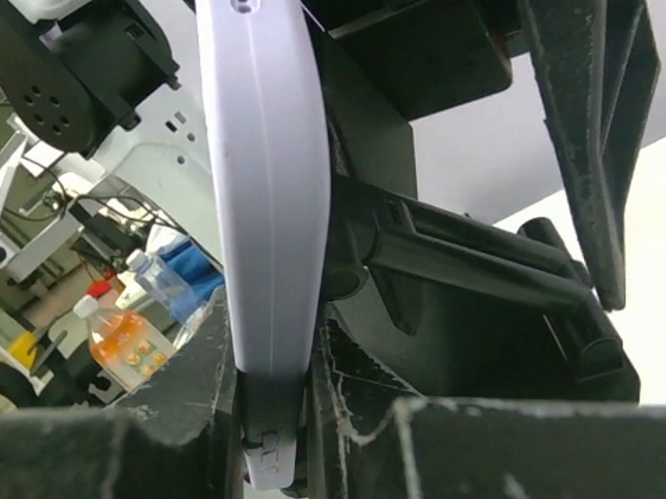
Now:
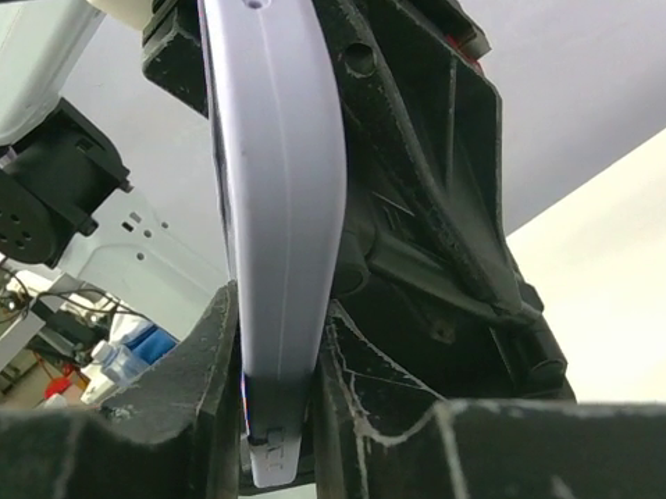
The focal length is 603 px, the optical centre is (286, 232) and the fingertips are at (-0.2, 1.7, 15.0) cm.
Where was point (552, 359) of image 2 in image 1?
[605, 337]
